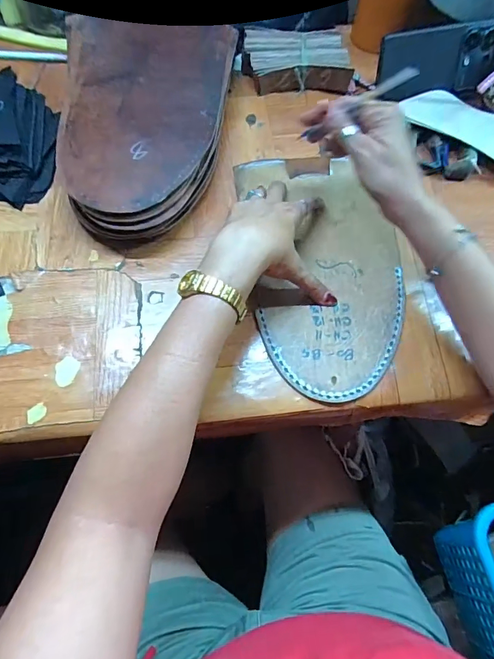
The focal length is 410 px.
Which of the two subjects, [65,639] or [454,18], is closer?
[65,639]

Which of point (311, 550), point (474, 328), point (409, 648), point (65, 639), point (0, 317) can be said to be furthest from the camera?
point (311, 550)

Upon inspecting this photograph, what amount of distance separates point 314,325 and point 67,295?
0.248 m

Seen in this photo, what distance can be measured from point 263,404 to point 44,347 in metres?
0.213

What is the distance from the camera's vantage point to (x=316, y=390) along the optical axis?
0.379 meters

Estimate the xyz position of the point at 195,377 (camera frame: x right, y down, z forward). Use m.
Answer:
(-0.038, 0.035, 0.301)

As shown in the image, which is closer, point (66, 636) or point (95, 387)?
point (66, 636)

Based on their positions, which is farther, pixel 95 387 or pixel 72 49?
pixel 72 49

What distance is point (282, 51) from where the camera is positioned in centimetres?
53.5

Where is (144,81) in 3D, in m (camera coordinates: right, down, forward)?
(-0.119, -0.287, 0.477)

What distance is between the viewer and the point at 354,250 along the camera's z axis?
44.2 cm

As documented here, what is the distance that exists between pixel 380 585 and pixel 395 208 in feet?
1.317

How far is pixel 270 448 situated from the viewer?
589mm

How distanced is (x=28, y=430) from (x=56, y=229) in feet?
0.701

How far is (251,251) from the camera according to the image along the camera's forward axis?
32.3 cm

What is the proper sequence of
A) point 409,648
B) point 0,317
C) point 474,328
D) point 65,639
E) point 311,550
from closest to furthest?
point 65,639 < point 409,648 < point 474,328 < point 0,317 < point 311,550

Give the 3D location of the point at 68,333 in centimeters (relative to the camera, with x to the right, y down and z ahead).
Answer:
(-17.1, 0.3, 39.4)

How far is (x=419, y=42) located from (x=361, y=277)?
32.0 centimetres

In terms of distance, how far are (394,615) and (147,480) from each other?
0.344 meters

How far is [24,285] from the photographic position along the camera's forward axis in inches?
16.20

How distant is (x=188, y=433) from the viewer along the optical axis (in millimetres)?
307

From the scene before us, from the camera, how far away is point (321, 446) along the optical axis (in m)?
0.563

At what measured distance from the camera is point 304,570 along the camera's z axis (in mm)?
481
